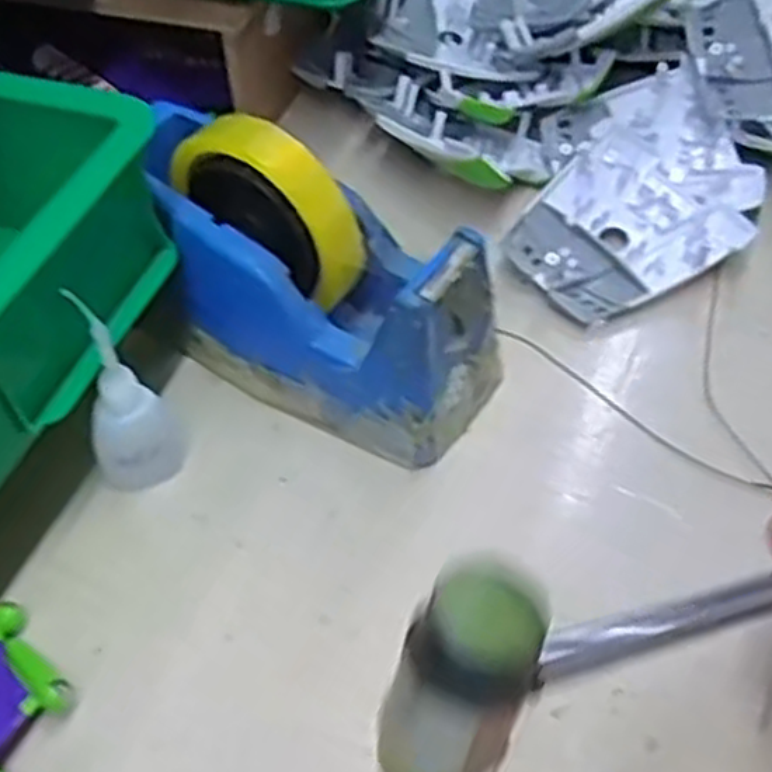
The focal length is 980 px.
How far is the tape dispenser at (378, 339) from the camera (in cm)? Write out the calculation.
Edges: (159, 215), (501, 362)
Real size ≈ 17.3 cm
Apparent size = √((501 - 159)² + (362 - 215)²) = 372 px
Depth = focal length · real size / apparent size = 980 · 17.3 / 372 = 45.6 cm
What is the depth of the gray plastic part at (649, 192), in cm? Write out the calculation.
Edges: (515, 270), (727, 125)
Real size ≈ 13.9 cm
Apparent size = √((727 - 515)² + (270 - 125)²) = 257 px
Depth = focal length · real size / apparent size = 980 · 13.9 / 257 = 53.0 cm
